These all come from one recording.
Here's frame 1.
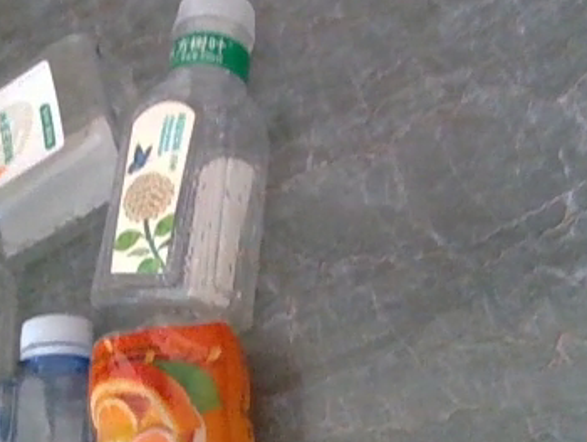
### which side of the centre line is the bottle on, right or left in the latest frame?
left

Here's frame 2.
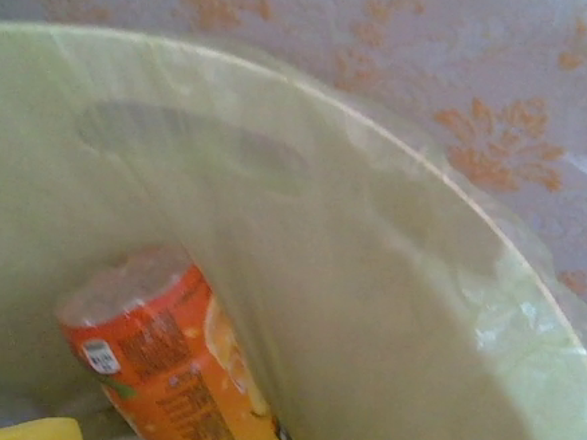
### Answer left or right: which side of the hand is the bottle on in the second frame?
left

